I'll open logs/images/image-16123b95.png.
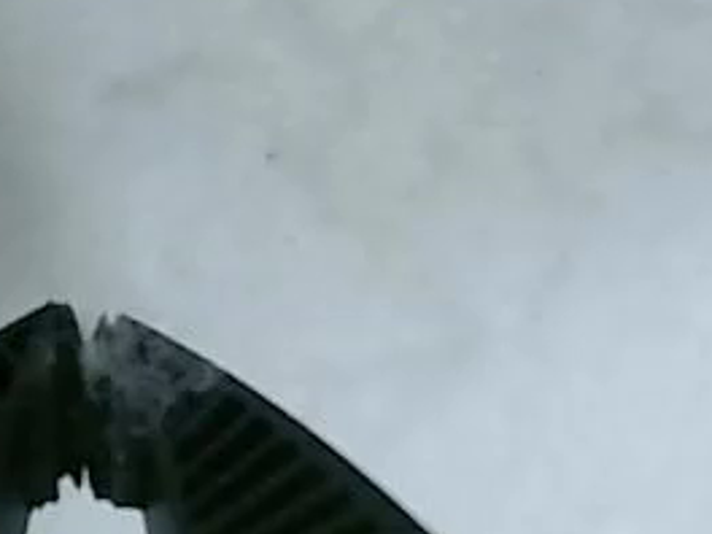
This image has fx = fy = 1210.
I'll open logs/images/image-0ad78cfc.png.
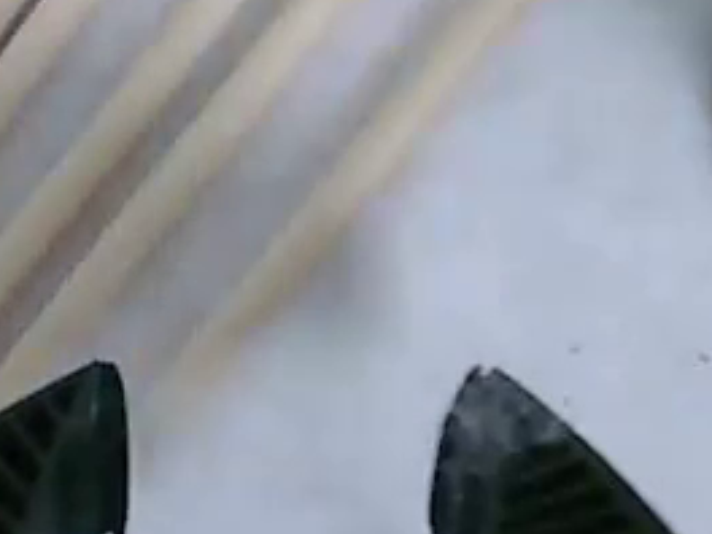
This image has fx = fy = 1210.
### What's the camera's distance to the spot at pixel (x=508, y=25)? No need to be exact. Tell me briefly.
Estimated at 153 mm.

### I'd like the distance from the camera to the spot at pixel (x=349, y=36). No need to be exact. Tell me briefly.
I'd say 151 mm.

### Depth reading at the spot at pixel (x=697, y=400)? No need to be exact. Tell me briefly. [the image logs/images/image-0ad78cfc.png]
It's 159 mm away.

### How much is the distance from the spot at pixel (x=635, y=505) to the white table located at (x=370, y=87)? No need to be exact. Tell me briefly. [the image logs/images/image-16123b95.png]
Estimated: 65 mm.

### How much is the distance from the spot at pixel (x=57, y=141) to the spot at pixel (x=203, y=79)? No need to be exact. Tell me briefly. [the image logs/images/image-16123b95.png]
That's roughly 19 mm.

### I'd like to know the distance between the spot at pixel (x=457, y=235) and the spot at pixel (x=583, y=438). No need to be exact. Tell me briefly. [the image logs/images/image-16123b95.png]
~32 mm

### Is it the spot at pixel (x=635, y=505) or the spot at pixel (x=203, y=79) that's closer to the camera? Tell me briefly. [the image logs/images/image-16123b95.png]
The closer one is the spot at pixel (x=203, y=79).

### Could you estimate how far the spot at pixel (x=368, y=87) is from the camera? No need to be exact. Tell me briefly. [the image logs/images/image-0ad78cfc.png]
152 mm or so.

